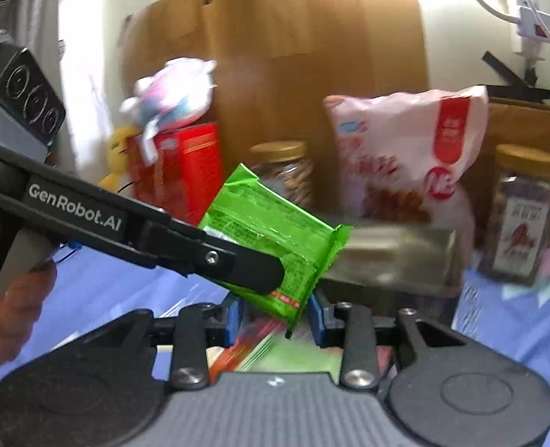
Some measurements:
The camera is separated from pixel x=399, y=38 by 32.5 cm.
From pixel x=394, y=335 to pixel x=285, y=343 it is 15.4 cm.
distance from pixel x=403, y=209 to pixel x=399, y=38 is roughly 24.9 cm
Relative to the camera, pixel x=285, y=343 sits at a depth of 22.2 cm.
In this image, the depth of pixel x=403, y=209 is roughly 34.6 cm.
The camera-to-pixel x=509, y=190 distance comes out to 24.8 cm.
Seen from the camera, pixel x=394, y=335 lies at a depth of 8.5 cm.
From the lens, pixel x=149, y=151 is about 46.0 cm away.
